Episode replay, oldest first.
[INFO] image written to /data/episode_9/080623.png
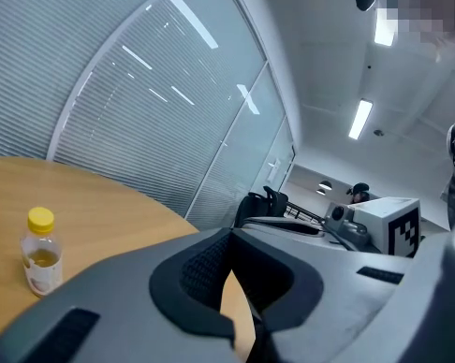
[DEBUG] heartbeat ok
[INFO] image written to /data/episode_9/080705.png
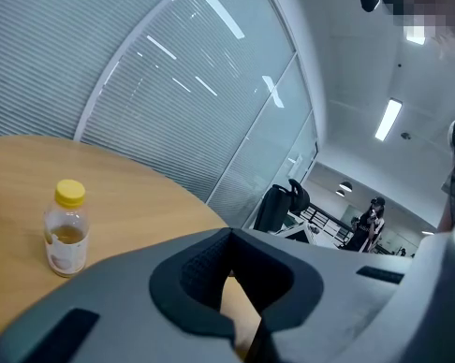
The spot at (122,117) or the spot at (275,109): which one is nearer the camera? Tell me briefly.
The spot at (122,117), it seems.
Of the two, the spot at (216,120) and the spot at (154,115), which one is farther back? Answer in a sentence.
It would be the spot at (216,120).
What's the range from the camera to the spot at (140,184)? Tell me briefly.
Around 582 millimetres.
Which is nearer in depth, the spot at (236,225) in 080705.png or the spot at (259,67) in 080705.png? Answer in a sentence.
It's the spot at (259,67) in 080705.png.
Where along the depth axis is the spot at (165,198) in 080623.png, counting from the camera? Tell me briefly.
1101 millimetres or so.
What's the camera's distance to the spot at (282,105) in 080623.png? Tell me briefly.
1885 millimetres, roughly.
